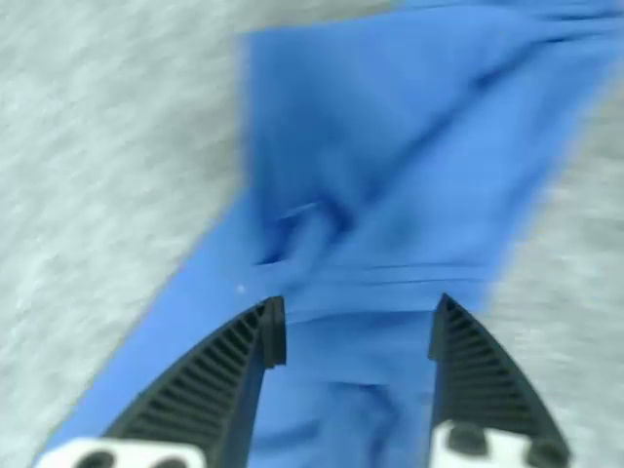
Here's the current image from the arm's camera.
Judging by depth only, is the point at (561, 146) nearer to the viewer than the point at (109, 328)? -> Yes.
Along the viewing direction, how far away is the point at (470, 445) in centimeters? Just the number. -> 7.4
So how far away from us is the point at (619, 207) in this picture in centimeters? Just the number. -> 17.4
